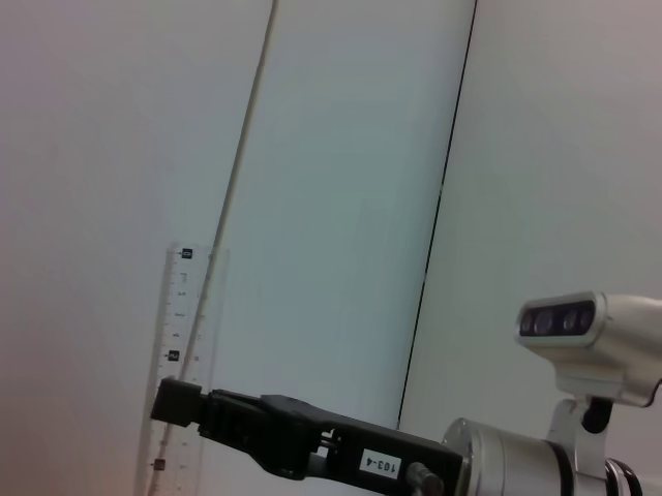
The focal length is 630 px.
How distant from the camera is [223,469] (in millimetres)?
558

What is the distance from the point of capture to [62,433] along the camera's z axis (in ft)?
1.42

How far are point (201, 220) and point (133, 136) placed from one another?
0.09 m

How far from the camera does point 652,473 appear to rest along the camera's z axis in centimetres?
65.3

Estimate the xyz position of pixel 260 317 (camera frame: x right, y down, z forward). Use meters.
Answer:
(-0.059, 0.062, 0.581)

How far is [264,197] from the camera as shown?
575 millimetres

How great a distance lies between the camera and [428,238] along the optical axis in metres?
0.85

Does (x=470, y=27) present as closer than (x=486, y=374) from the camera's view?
No

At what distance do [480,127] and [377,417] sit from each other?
1.360 ft

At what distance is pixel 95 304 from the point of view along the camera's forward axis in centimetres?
44.3

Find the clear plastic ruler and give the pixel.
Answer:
(183, 332)

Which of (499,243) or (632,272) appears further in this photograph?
(499,243)

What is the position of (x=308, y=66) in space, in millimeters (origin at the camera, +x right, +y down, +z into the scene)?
(-15, -181, 618)

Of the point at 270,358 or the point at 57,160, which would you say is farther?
the point at 270,358

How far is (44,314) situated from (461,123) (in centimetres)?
64.4

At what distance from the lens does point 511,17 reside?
2.946 feet

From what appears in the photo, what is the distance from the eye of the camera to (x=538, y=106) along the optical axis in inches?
32.56

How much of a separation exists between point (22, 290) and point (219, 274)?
168 mm
